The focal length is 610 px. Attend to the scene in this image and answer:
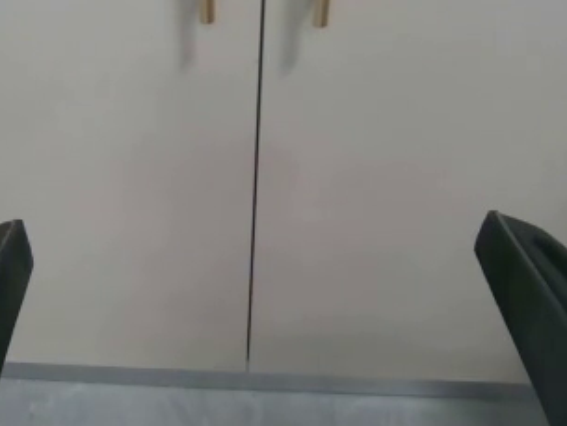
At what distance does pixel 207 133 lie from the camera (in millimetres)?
528

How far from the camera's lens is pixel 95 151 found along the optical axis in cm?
53.5

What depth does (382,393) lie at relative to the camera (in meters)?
0.844

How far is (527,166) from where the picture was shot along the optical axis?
55.9cm

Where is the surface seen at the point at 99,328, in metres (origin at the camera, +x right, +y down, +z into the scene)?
(-0.217, 0.135, 0.682)

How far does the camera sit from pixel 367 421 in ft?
2.678

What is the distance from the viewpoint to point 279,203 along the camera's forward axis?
0.578 metres

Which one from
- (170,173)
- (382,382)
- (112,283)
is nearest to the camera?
(170,173)

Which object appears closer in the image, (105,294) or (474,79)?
(474,79)

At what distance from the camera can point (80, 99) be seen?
1.647 ft

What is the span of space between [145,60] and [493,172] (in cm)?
31.4

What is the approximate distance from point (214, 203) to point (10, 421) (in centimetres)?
46.6

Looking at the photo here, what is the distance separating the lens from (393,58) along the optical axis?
0.493 m

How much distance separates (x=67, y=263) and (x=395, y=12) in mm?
394

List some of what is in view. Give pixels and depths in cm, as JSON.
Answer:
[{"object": "closed cabinet doors", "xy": [268, 144], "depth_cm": 53.7}]

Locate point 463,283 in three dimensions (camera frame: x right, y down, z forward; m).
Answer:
(0.182, 0.074, 0.648)

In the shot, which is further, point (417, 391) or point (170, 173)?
point (417, 391)

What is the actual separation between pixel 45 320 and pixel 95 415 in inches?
7.70
